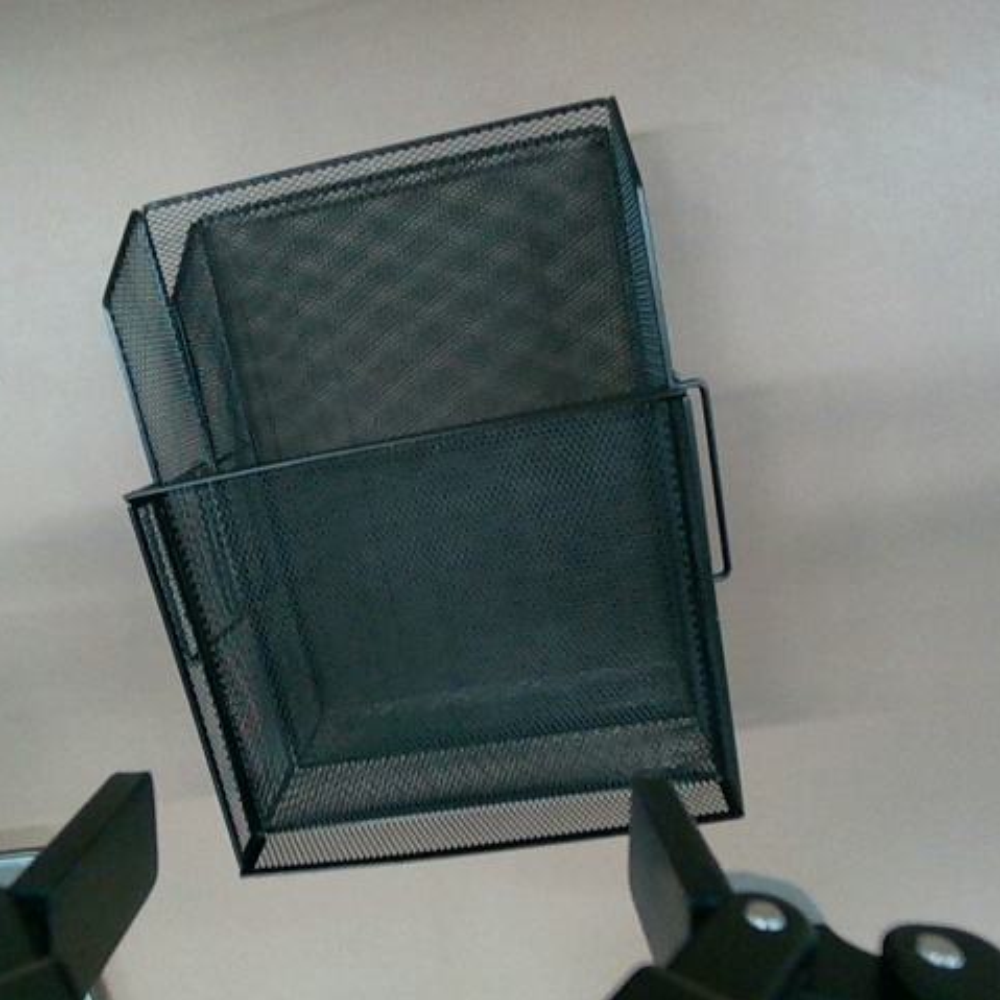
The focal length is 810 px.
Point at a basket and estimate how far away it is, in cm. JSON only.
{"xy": [422, 522], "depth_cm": 50.4}
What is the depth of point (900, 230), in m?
0.443
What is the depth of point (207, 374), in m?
0.458
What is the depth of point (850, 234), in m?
0.446
